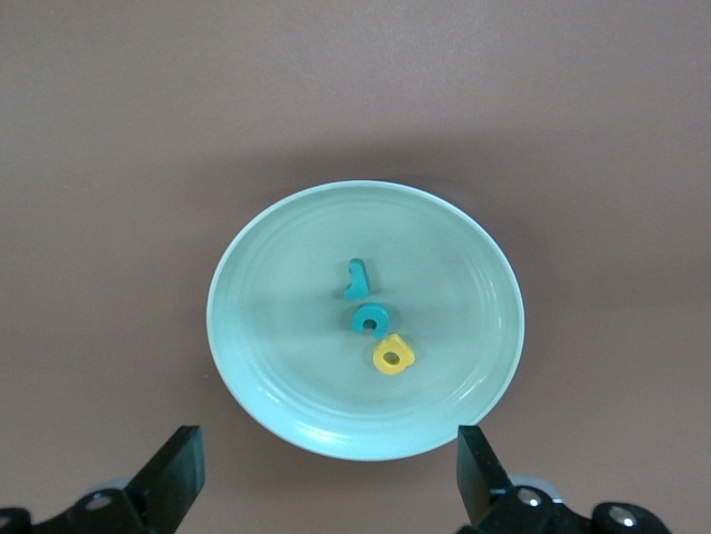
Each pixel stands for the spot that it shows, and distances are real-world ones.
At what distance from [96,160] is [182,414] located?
190 mm

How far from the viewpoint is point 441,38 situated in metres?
0.229

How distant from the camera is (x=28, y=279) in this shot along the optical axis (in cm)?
29.1

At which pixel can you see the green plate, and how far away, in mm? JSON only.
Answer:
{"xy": [267, 334], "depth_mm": 293}

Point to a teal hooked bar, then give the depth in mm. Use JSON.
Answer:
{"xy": [357, 280], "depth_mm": 271}

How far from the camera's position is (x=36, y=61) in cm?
24.0

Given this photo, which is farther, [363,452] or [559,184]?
[363,452]

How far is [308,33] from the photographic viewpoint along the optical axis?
230 millimetres

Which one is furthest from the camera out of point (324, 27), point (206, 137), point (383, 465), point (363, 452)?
point (383, 465)

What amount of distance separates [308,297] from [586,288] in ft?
0.594

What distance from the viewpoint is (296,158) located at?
0.837ft

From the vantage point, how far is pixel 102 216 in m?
0.272

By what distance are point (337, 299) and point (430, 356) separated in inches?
3.00

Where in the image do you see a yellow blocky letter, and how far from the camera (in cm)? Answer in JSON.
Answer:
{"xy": [392, 354], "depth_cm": 29.7}

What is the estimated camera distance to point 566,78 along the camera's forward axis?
0.767ft

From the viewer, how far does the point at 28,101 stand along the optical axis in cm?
24.8

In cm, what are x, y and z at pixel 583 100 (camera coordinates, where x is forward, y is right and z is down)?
(23.7, 12.5, -9.5)

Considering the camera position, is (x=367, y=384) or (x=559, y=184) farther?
(x=367, y=384)

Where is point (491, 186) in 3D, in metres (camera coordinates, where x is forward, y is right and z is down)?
(0.257, 0.079, -0.051)

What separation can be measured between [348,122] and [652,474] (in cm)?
34.7
